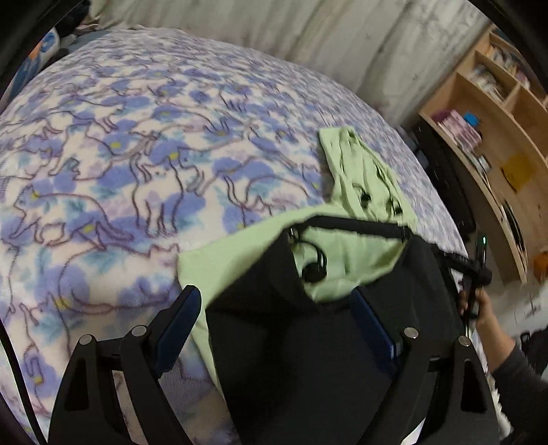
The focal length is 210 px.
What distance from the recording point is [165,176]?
0.199 m

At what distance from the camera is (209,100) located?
0.977 ft

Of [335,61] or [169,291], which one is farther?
[335,61]

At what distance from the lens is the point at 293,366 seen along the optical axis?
0.457ft

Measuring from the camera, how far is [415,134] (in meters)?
1.014

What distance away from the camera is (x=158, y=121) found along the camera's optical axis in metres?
0.228

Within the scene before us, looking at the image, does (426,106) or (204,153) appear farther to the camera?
(426,106)

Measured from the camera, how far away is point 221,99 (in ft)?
1.033

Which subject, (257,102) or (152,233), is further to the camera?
(257,102)

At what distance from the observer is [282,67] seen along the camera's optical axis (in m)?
0.620

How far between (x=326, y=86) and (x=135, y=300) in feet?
3.197

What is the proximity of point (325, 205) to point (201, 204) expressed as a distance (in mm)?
156

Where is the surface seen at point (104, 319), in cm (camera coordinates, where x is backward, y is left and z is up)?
(-10.7, 12.2, -6.3)

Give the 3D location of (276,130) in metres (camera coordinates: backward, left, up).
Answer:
(-0.327, -0.006, 0.172)

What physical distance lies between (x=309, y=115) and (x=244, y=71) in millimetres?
217

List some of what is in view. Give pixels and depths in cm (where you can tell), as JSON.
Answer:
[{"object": "wooden shelf", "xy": [496, 137]}, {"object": "cat-print blanket", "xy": [120, 171], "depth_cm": 17.4}]

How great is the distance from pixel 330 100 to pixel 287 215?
0.604m

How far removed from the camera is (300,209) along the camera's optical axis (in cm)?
24.8
